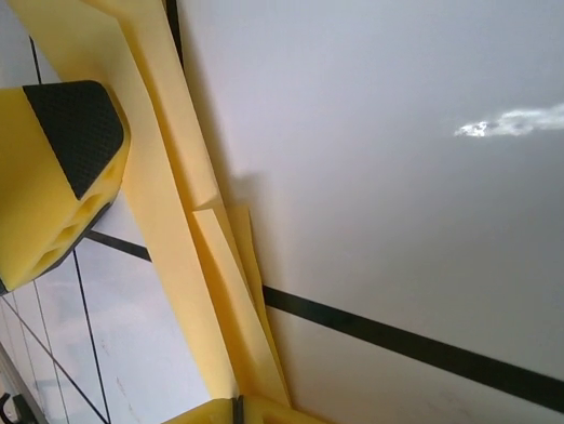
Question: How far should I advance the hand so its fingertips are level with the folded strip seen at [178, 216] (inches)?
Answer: approx. 0.7in

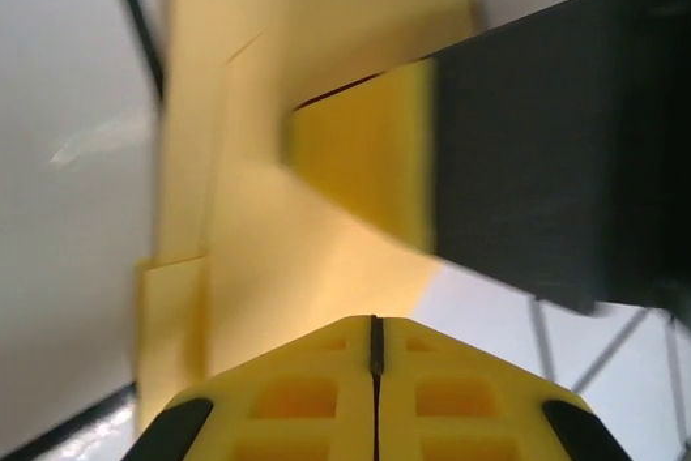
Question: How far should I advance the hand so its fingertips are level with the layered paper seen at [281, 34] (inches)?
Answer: approx. 2.0in

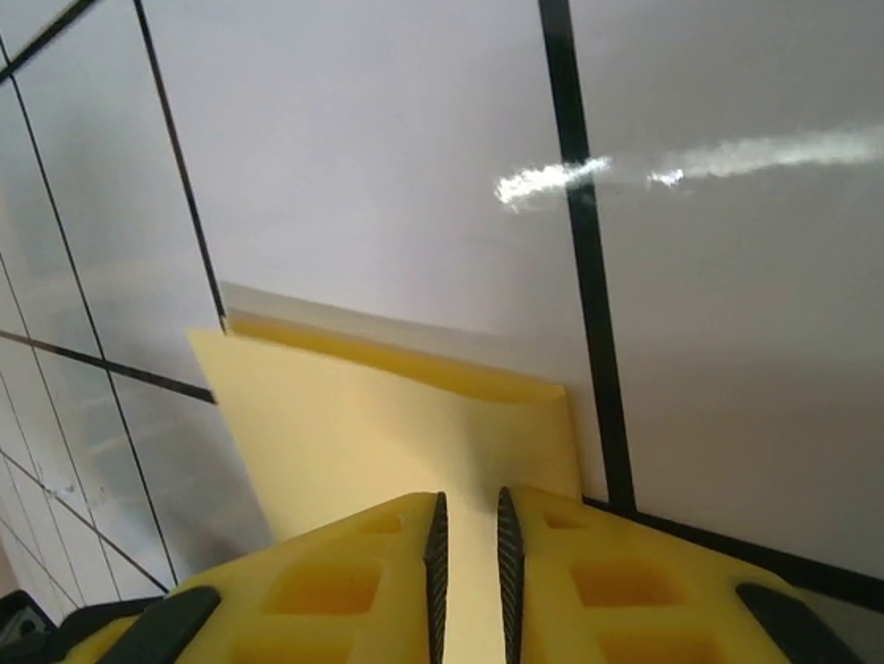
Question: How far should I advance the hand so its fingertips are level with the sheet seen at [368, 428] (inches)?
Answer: approx. 1.0in

